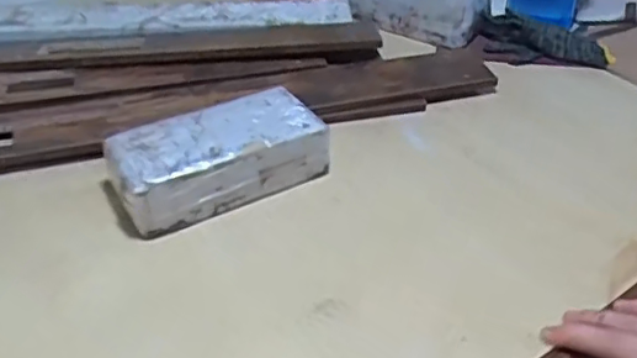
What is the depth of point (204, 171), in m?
0.694
